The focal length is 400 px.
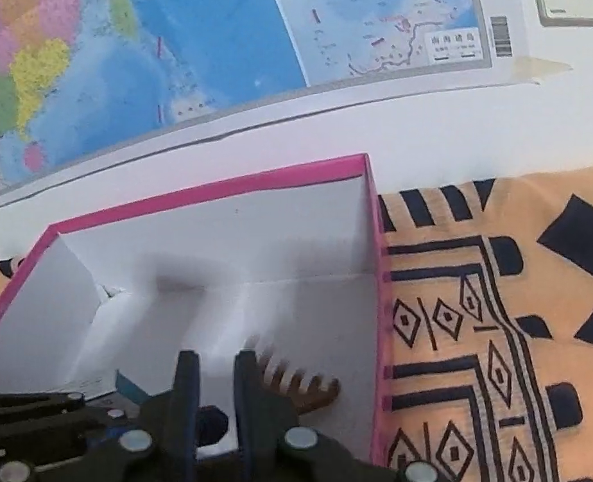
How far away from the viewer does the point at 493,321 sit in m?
0.252

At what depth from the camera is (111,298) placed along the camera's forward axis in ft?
1.240

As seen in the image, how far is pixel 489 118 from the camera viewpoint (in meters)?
0.253

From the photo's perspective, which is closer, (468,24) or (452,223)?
(468,24)

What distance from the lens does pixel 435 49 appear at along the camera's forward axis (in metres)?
0.231

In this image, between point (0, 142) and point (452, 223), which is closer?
point (452, 223)

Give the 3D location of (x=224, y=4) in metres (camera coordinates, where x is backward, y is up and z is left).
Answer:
(-0.228, 0.160, 0.040)

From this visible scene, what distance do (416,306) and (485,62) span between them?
0.595ft

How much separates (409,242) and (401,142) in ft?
0.243

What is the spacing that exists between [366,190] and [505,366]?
150mm

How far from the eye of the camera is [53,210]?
0.374 m

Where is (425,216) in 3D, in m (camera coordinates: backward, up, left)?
(-0.280, 0.018, -0.096)

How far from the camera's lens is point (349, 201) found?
0.268 m

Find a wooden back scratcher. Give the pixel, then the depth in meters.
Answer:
(306, 382), 0.255 meters

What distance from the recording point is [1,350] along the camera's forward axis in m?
0.248

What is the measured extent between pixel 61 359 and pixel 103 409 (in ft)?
0.724

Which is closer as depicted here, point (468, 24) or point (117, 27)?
point (468, 24)

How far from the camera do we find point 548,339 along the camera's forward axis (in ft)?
0.746

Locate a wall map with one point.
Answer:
[101,22]

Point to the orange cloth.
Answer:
[550, 377]
